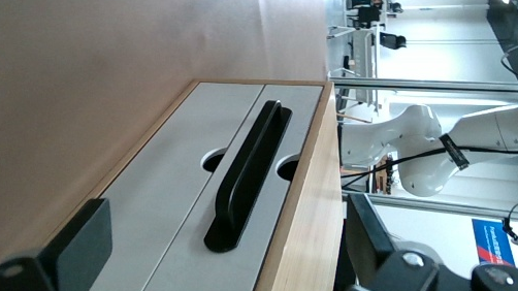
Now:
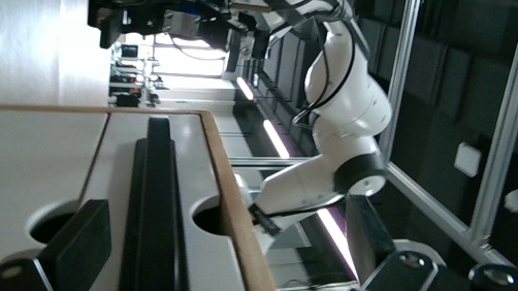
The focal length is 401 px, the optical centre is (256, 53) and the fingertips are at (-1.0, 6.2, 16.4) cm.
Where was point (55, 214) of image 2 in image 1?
[213, 155]
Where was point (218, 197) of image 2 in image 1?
[299, 155]
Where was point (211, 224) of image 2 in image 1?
[291, 171]
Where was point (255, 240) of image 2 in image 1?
[301, 186]
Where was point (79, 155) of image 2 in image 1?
[237, 117]
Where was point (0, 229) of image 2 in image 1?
[191, 161]
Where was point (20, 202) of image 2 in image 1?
[202, 146]
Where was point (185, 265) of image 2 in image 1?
[258, 193]
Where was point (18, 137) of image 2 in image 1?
[211, 104]
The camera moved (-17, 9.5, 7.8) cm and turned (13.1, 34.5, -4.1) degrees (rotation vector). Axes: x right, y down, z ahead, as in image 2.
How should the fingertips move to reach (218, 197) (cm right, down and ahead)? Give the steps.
In image 1: (299, 155)
Lens distortion: small
Corrected for the turn = (299, 155) rotated by (-13.1, -34.5, 4.1) degrees = (15, 281)
Parallax in x = 15 − 218 = -203 px
Pixels from centre = 15 − 256 = -241 px
Depth = (focal length × move right − pixels from centre × move ahead) ÷ parallax = (401 × (-17) − (-241) × 7.8) ÷ (-203) = (-6817 − (-1879.8)) ÷ (-203) = -4937.2 ÷ (-203) = 24.3 cm
Right of the camera = (x − centre x) × depth ÷ focal length = (218 − 256) × 24.3 ÷ 401 = -2.3 cm
Down from the camera = (y − centre y) × depth ÷ focal length = (197 − 53) × 24.3 ÷ 401 = 8.7 cm
Offset = (right, down, depth) − fingertips = (-2.3, 8.7, 24.3) − (-1.0, 6.2, 16.4) = (-1.3, 2.5, 7.9) cm
Would closing now pinch that exact spot? no
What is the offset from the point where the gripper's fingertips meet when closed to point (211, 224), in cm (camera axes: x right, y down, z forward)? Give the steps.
In image 1: (291, 171)
Lens distortion: small
Corrected for the turn = (291, 171) rotated by (-13.1, -34.5, 4.1) degrees = (0, 305)
Parallax in x = 0 − 211 = -211 px
Pixels from centre = 0 − 256 = -256 px
Depth = (focal length × move right − pixels from centre × move ahead) ÷ parallax = (401 × (-17) − (-256) × 7.8) ÷ (-211) = (-6817 − (-1996.8)) ÷ (-211) = -4820.2 ÷ (-211) = 22.8 cm
Right of the camera = (x − centre x) × depth ÷ focal length = (211 − 256) × 22.8 ÷ 401 = -2.6 cm
Down from the camera = (y − centre y) × depth ÷ focal length = (224 − 53) × 22.8 ÷ 401 = 9.7 cm
Offset = (right, down, depth) − fingertips = (-2.6, 9.7, 22.8) − (-1.0, 6.2, 16.4) = (-1.6, 3.5, 6.4) cm
Would closing now pinch that exact spot? no
